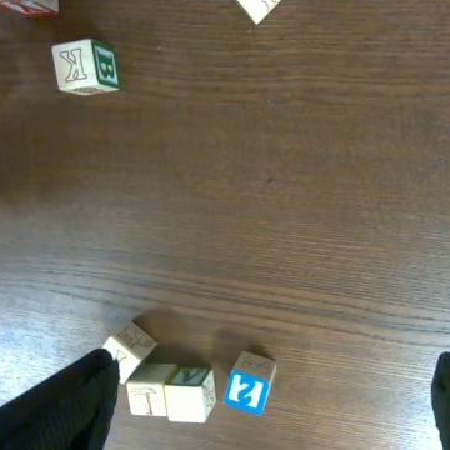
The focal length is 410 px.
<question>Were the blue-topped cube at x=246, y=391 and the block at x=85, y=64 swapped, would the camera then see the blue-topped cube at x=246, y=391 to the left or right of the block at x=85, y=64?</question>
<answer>Left</answer>
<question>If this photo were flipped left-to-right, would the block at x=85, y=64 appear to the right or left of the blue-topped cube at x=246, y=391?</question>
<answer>Right</answer>
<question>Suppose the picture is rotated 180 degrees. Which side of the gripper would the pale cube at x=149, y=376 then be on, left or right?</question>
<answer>Right</answer>
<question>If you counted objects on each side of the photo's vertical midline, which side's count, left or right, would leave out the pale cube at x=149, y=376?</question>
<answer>Right</answer>
